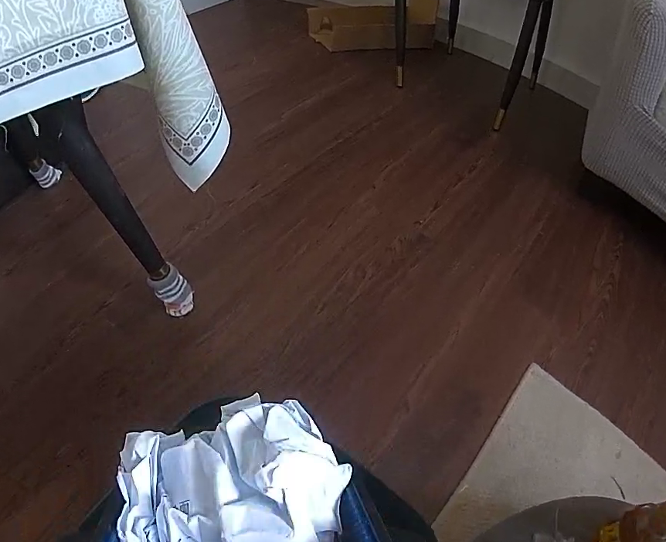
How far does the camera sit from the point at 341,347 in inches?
27.67

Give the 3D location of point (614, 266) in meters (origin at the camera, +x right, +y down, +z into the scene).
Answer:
(0.600, -0.040, 0.880)

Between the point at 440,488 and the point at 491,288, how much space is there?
0.367 meters

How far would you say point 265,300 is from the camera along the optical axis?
29.57 inches

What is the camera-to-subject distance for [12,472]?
520 millimetres

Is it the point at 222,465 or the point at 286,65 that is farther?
the point at 286,65

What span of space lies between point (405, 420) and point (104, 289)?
53.9cm

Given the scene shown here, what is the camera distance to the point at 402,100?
122.4 cm

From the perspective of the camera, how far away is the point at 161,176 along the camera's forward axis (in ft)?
3.144

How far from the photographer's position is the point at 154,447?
102mm

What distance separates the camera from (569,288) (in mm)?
824

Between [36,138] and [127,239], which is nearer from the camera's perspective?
[127,239]

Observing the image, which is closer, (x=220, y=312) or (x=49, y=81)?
(x=49, y=81)

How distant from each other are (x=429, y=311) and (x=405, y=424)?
0.665 feet

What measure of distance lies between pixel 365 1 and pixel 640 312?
5.570 feet

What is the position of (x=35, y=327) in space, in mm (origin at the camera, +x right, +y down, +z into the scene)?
(-503, 80, 690)

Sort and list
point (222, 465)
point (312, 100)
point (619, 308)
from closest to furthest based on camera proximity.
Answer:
point (222, 465) < point (619, 308) < point (312, 100)

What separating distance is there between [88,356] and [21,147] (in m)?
0.531

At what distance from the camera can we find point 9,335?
2.216ft

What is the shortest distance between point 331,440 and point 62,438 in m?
0.388

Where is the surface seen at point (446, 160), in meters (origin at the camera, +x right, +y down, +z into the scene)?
(0.264, -0.256, 1.046)

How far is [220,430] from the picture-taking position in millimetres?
106

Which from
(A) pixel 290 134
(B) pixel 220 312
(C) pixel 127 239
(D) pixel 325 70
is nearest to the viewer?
(C) pixel 127 239
